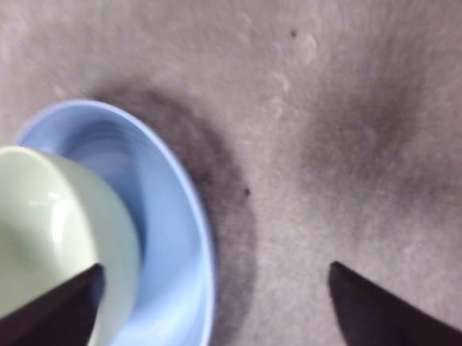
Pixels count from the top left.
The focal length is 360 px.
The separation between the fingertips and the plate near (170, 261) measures 95 mm.
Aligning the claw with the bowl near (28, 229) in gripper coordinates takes 135 mm to the left and 48 mm down.
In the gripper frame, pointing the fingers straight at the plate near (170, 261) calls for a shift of 28 mm to the left and 45 mm down.
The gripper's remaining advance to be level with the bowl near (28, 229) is 125 mm.
